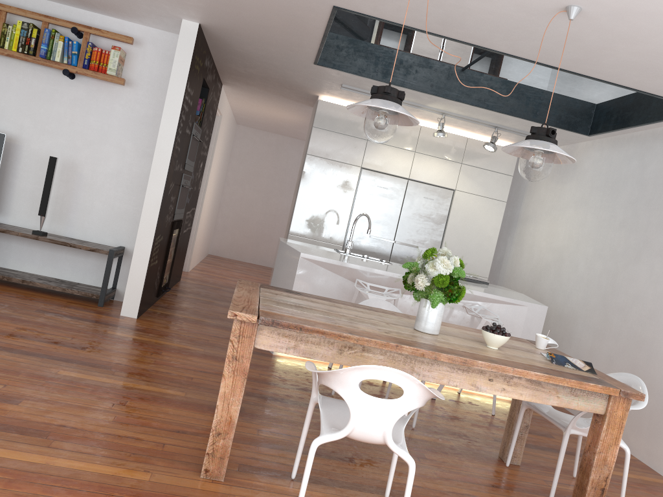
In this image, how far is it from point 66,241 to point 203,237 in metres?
4.24

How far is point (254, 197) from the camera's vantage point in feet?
35.8

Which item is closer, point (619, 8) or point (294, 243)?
point (619, 8)

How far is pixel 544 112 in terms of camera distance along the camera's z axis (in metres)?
5.40

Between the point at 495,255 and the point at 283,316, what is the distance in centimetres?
536

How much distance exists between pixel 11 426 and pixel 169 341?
6.21 ft

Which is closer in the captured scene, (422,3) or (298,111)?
(422,3)

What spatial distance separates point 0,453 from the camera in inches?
89.1

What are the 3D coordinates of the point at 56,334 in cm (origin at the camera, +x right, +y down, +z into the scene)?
(-188, 59, 391)

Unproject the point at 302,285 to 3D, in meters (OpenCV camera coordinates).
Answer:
(-0.24, 0.29, 4.58)

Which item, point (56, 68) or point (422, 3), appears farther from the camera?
point (56, 68)

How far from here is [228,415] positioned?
2418 millimetres

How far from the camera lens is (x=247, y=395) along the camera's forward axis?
3570 mm

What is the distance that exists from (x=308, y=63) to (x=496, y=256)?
11.7 feet

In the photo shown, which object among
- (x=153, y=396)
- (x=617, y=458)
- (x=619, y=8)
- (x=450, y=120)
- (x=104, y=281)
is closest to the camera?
(x=619, y=8)

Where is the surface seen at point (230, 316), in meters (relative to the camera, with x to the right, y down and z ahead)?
(-0.41, 0.28, 2.35)

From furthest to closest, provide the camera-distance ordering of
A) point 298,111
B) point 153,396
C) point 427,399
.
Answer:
point 298,111, point 153,396, point 427,399

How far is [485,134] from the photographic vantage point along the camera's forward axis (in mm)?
6522

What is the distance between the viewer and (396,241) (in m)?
6.60

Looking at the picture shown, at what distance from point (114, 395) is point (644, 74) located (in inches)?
145

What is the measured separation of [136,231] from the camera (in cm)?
531

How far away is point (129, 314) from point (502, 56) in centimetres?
378

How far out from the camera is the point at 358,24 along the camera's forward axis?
4762 mm
